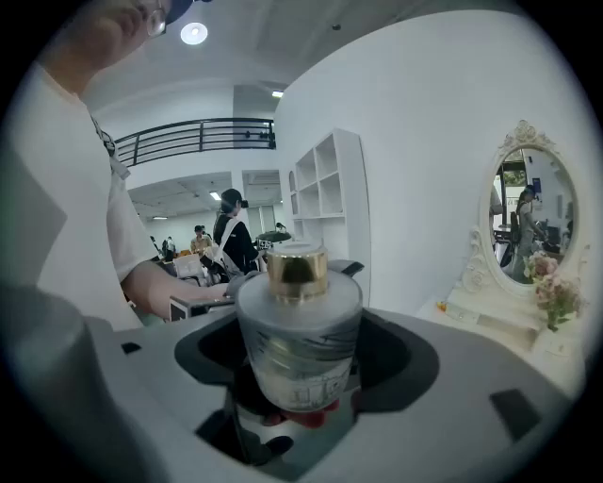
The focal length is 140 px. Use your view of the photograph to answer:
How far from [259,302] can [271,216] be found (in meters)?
4.600

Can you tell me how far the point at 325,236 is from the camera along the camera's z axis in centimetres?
154.3

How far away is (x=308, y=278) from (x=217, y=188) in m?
4.341

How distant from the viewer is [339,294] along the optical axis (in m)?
0.070

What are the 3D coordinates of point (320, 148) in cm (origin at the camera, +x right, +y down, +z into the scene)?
(15.7, -75.0, 104.6)

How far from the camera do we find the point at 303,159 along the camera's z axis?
128.3cm

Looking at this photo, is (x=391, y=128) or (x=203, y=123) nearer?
(x=391, y=128)

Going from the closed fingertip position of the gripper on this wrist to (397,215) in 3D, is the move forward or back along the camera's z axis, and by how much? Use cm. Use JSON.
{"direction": "forward", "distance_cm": 70.2}

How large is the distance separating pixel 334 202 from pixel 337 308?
1195mm

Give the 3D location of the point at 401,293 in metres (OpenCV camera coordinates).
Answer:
(0.701, 0.377, 0.842)

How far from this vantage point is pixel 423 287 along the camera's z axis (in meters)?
0.695

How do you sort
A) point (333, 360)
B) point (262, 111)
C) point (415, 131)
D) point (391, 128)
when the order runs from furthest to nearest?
point (262, 111) > point (391, 128) > point (415, 131) > point (333, 360)

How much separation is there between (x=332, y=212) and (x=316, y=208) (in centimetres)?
35.6

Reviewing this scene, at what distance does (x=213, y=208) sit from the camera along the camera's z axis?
175.80 inches

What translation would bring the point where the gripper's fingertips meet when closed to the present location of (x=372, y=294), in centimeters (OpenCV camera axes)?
(60.9, 41.3, 98.6)

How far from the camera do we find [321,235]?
1.564 meters

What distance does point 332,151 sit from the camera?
1.071 meters

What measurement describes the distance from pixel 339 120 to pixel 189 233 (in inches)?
209.98

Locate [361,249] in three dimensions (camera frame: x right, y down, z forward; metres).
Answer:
(0.440, 0.071, 1.004)

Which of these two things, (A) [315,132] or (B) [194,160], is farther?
(B) [194,160]

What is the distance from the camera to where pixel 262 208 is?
14.289 ft

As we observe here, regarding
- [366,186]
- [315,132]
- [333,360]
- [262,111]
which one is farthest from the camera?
[262,111]

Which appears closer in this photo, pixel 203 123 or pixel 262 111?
pixel 203 123

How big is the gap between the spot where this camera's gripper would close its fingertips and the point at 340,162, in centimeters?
97.2

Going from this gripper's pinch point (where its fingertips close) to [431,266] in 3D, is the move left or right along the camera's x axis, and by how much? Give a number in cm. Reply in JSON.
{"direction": "right", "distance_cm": 75.4}

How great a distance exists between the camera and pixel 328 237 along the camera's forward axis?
1497 millimetres

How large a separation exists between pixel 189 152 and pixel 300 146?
7.077ft
